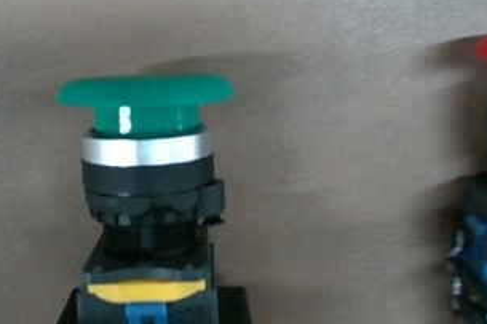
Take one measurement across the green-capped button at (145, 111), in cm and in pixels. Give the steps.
Real size ≈ 1.3 cm
Edge pixels: (145, 77), (145, 138)
Apparent size = 138 - 77 = 61 px
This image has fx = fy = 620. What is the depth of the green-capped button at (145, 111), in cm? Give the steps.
Depth = focal length · real size / apparent size = 620 · 1.3 / 61 = 13.2 cm
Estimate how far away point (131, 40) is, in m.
0.161
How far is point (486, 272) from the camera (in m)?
0.146
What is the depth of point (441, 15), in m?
0.159
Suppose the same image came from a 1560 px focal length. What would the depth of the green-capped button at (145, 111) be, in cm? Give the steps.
Depth = focal length · real size / apparent size = 1560 · 1.3 / 61 = 33.2 cm
